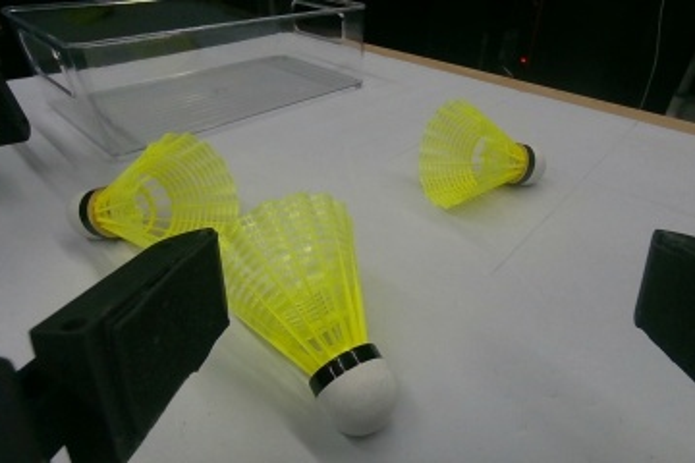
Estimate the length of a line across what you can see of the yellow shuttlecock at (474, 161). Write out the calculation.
Actual span ≈ 5.7 cm
Edges: (442, 206), (499, 128)
Span in the image = sqrt((499 - 442)^2 + (206 - 128)^2) = 97 px
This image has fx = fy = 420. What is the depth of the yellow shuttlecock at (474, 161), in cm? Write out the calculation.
Depth = focal length * actual span / span in the image = 420 * 5.7 / 97 = 24.7 cm
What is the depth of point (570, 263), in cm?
22.3
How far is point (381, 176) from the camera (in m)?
0.289
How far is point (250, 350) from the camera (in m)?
0.171
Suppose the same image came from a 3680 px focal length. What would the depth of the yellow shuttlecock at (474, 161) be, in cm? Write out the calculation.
Depth = focal length * actual span / span in the image = 3680 * 5.7 / 97 = 216.2 cm
